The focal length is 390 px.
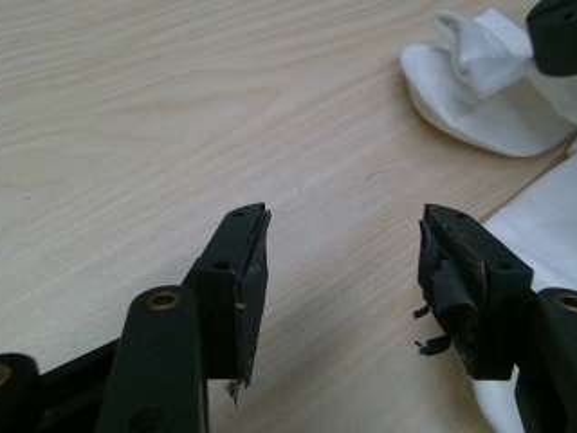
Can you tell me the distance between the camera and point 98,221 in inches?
5.46

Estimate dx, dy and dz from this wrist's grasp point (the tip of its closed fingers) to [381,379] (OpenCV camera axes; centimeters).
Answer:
(1.2, 4.3, 0.7)

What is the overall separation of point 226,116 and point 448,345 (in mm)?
124

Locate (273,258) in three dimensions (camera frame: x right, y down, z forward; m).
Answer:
(-0.005, 0.015, 0.138)

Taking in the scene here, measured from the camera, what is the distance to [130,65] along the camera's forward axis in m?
0.178

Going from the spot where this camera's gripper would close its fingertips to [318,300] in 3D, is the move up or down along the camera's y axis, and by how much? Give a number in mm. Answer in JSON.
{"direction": "down", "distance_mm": 21}

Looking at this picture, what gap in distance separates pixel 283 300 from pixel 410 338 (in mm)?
44

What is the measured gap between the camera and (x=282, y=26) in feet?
0.672

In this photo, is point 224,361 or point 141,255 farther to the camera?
point 141,255

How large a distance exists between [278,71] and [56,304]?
0.435 feet

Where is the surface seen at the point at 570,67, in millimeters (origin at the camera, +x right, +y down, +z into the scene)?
(94, -50, 124)

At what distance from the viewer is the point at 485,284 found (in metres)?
0.070

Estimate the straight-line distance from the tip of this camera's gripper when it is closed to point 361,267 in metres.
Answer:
0.030

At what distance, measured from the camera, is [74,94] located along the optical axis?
167mm

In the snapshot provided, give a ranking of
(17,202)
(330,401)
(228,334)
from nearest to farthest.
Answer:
(228,334), (330,401), (17,202)

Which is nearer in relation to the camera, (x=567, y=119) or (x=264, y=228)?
(x=264, y=228)

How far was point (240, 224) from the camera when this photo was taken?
0.092 meters

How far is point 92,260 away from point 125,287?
0.58 inches

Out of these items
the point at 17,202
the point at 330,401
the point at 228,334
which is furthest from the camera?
the point at 17,202

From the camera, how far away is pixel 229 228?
0.091 metres

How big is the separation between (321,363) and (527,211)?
0.335 feet

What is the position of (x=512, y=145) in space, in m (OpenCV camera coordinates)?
(0.101, -0.032, 0.169)

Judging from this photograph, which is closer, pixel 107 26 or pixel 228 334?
pixel 228 334

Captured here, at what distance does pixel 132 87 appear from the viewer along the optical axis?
0.172 m

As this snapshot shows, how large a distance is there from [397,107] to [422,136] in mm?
20

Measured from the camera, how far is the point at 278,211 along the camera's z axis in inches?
5.81

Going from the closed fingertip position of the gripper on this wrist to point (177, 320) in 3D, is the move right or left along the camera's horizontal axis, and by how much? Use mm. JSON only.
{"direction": "left", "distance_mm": 35}
